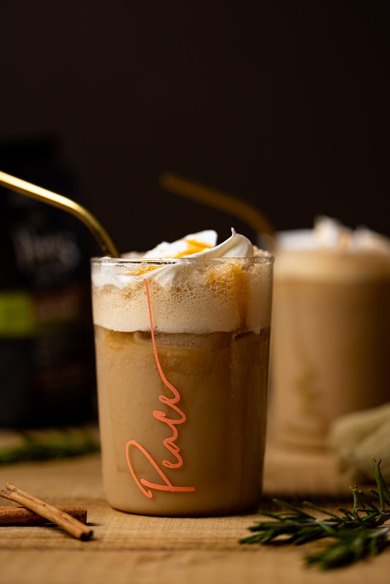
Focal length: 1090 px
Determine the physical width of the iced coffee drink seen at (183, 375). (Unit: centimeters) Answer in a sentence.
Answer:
That'd be about 7.1 cm.
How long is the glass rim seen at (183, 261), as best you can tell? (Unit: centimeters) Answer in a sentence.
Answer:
My estimate is 7.6 cm.
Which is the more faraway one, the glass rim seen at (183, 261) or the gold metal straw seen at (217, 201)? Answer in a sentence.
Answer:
That would be the gold metal straw.
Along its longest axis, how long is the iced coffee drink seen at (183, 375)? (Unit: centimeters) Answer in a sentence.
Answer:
It's about 11.7 cm long.
